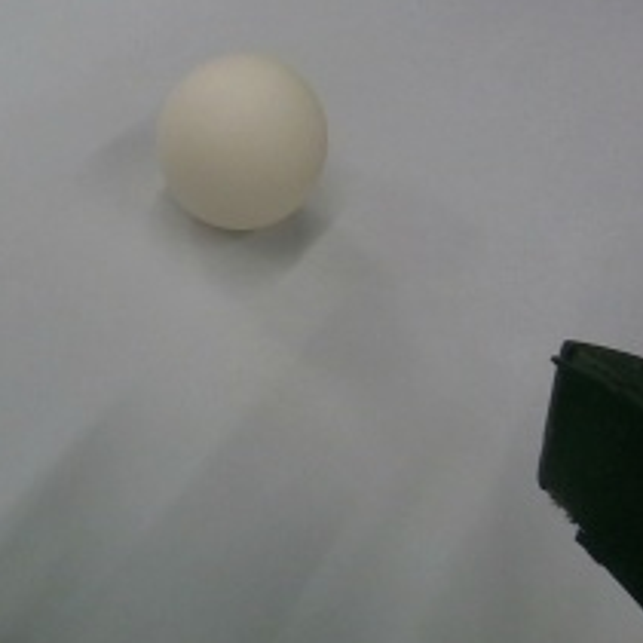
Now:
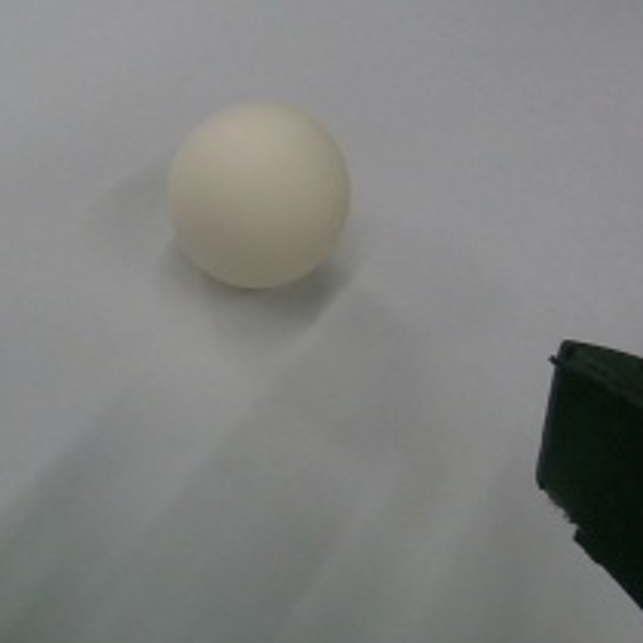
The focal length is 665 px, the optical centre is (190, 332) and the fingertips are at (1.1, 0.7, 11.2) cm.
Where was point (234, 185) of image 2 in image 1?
[219, 129]
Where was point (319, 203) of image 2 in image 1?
[300, 150]
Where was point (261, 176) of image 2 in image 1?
[245, 120]
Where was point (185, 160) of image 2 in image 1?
[173, 110]
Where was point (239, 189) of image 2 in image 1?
[224, 133]
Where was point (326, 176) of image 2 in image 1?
[305, 123]
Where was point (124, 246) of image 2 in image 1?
[117, 198]
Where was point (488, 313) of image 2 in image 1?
[465, 260]
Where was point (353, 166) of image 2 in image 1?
[330, 112]
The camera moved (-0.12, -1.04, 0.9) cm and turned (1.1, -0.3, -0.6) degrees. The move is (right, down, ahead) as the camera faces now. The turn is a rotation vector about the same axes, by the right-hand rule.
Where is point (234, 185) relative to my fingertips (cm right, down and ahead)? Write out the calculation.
Match in image 1: (219, 129)
Lens distortion: small
Without the rotation = (219, 129) rotated by (-1.1, 0.3, 0.6) degrees = (224, 143)
Parallax in y = 143 - 185 = -42 px
Pixels from centre = 143 - 332 = -189 px
Depth = (focal length * move down - pixels from centre * move ahead) / parallax = (665 * (-1.04) - (-189) * 0.9) / (-42) = (-691.6 - (-170.1)) / (-42) = -521.5 / (-42) = 12.4 cm
Right of the camera = (x - centre x) * depth / focal length = (234 - 190) * 12.4 / 665 = 0.8 cm
Down from the camera = (y - centre y) * depth / focal length = (185 - 332) * 12.4 / 665 = -2.7 cm
Offset = (right, down, depth) - fingertips = (0.8, -2.7, 12.4) - (1.1, 0.7, 11.2) = (-0.3, -3.4, 1.2) cm
Is that point where the fingertips would close? no
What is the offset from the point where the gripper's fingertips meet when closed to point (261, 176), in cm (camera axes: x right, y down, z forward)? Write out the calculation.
Match in image 1: (245, 120)
Lens distortion: small
Without the rotation = (245, 120) rotated by (-1.1, 0.3, 0.6) degrees = (250, 134)
Parallax in y = 134 - 176 = -42 px
Pixels from centre = 134 - 332 = -198 px
Depth = (focal length * move down - pixels from centre * move ahead) / parallax = (665 * (-1.04) - (-198) * 0.9) / (-42) = (-691.6 - (-178.2)) / (-42) = -513.4 / (-42) = 12.2 cm
Right of the camera = (x - centre x) * depth / focal length = (261 - 190) * 12.2 / 665 = 1.3 cm
Down from the camera = (y - centre y) * depth / focal length = (176 - 332) * 12.2 / 665 = -2.9 cm
Offset = (right, down, depth) - fingertips = (1.3, -2.9, 12.2) - (1.1, 0.7, 11.2) = (0.2, -3.6, 1.0) cm
Is that point where the fingertips would close? no
